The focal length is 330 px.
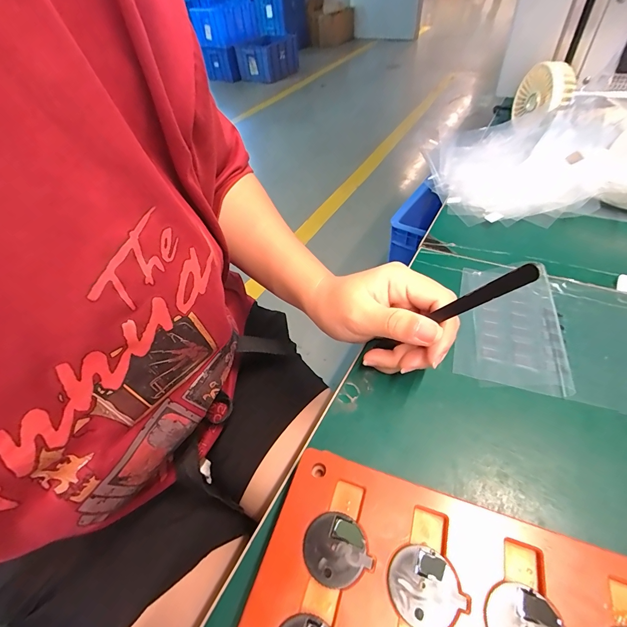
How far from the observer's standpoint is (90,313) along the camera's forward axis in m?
0.160

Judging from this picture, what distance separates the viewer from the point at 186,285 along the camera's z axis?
19.0cm

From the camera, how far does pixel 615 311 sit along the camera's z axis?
25.6cm

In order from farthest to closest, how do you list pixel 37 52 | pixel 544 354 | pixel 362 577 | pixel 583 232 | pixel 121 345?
1. pixel 583 232
2. pixel 544 354
3. pixel 121 345
4. pixel 362 577
5. pixel 37 52

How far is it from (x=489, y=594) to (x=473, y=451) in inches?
2.92

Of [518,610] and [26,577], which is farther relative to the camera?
[26,577]

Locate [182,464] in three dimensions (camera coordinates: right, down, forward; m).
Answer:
(-0.115, 0.133, 0.287)

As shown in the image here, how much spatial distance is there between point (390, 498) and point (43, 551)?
0.968ft

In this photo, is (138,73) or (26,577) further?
(26,577)

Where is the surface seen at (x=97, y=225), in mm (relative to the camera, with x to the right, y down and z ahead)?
(-100, -41, 151)

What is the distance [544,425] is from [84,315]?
0.886 feet

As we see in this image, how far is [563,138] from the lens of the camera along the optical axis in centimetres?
33.0

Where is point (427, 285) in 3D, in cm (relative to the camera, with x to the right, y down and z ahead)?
(6.8, -1.7, 19.6)

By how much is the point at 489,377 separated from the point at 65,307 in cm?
25.6

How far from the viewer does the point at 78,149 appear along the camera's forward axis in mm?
139

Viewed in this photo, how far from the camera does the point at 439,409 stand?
0.219 meters

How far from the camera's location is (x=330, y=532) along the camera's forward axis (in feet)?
0.515

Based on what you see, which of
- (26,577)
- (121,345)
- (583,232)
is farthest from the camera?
(583,232)

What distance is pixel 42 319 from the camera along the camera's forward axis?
0.148 meters

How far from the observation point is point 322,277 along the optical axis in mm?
256

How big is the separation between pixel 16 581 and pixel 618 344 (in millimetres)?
495

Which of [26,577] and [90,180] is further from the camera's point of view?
[26,577]

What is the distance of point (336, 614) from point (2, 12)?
0.260 metres
